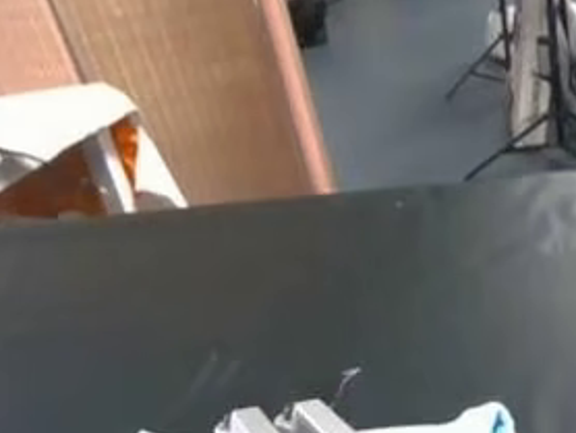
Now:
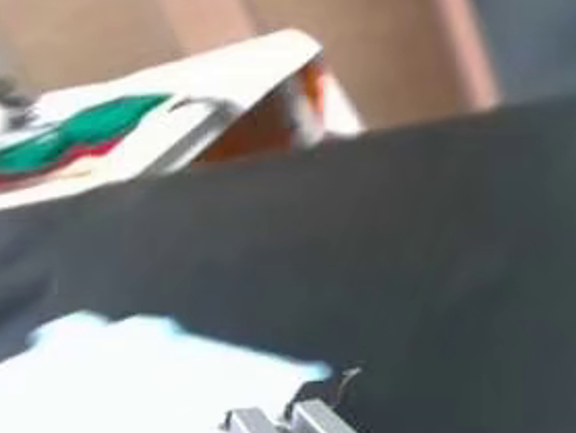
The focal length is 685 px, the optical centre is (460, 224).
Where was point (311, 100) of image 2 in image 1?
[123, 162]
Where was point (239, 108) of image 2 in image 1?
[30, 163]
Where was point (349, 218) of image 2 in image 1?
[103, 307]
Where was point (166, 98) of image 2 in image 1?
out of view
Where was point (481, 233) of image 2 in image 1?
[231, 334]
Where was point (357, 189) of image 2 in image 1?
[121, 274]
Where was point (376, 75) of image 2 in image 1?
[207, 133]
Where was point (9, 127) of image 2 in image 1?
out of view
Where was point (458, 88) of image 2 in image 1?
[294, 153]
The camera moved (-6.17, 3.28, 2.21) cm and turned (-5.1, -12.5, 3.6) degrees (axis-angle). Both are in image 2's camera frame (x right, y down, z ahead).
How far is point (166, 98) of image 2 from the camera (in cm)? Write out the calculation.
Same point in image 1: out of view, so can't triangulate
Depth ≈ 104.2 cm
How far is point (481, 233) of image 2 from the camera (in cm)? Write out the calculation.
Same point in image 1: (231, 334)
Lens distortion: small
With the camera's turn undone = (231, 334) rotated by (5.1, 12.5, -3.6) degrees = (395, 277)
Shift in x = 395 − 481 = -86 px
Pixels from centre = 395 − 460 = -65 px
Depth = (focal length × move right − pixels from centre × move ahead) / shift = (685 × (-6.17) − (-65) × 2.21) / (-86) = (-4226.45 − (-143.65)) / (-86) = -4082.8 / (-86) = 47.5 cm
